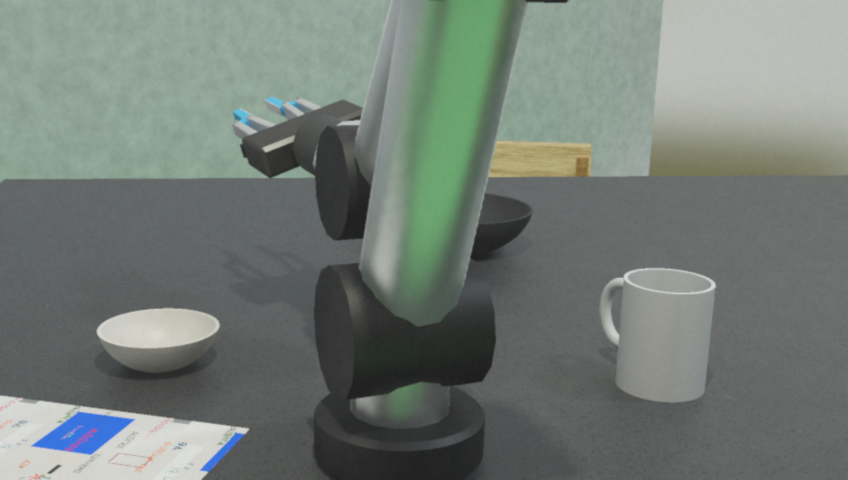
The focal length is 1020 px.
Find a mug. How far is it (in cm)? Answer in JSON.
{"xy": [661, 332], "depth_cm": 79.9}
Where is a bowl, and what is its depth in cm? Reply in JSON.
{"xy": [158, 334], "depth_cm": 89.3}
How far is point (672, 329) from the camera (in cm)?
79.7
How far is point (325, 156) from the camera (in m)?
0.805
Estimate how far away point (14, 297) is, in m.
1.023
